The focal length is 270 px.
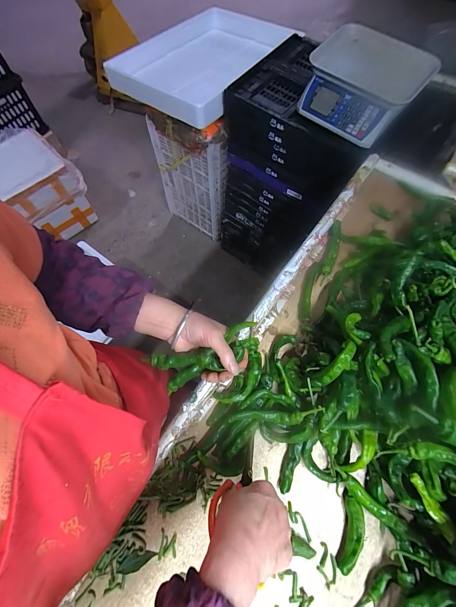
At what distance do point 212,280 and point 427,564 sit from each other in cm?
123.9

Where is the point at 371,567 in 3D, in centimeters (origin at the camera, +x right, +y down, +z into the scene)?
(20.5, 37.7, 38.8)

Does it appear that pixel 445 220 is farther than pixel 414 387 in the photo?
Yes

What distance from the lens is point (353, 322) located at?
1.386ft

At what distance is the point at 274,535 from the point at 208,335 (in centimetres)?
22.7

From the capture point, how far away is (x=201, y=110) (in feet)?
2.706

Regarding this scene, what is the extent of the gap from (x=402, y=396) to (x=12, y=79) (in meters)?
2.149

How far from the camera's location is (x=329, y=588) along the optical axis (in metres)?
0.378

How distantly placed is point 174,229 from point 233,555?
150.9 centimetres

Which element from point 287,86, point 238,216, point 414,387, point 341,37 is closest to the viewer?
point 414,387

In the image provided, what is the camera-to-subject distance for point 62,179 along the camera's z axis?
1.264 meters

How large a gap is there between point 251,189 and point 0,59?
4.940 ft

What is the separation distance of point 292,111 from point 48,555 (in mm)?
1029

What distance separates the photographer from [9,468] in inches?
6.29

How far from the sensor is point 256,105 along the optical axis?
81.4 cm

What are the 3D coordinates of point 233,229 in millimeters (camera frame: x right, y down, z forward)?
(28, -355, 1300)

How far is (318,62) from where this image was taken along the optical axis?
72.5cm

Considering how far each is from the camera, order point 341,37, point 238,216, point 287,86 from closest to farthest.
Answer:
point 341,37 < point 287,86 < point 238,216

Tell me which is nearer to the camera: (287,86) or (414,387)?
(414,387)

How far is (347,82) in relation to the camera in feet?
2.337

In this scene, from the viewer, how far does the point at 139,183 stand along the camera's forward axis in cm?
172.1

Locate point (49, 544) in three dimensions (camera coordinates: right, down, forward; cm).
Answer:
(-15.3, 20.6, 23.2)

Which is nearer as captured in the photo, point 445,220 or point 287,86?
point 445,220
